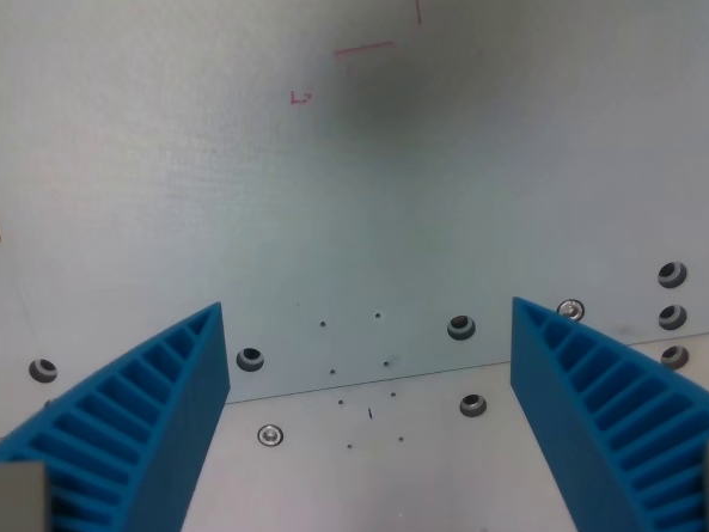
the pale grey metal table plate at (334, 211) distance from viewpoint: 42.6 centimetres
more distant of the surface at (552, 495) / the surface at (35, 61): The surface at (552, 495)
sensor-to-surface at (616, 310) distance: 44.9 centimetres
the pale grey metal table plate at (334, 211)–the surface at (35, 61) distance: 18.2 centimetres
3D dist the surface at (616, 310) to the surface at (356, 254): 16.5 centimetres
